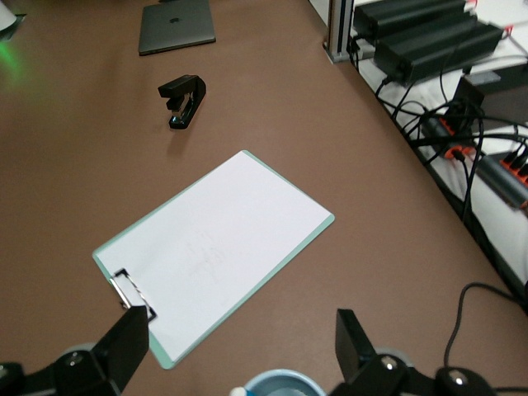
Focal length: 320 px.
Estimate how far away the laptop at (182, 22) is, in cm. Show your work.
True span ≈ 21.2 cm
Endpoints: (140, 31), (211, 17)
Apparent span = √((211 - 140)² + (31 - 17)²) = 72 px
Distance from the camera = focal length × true span / apparent span = 320 × 21.2 / 72 = 94.2 cm
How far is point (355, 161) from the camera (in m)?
0.56
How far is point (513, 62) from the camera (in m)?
0.70
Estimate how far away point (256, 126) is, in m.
0.64
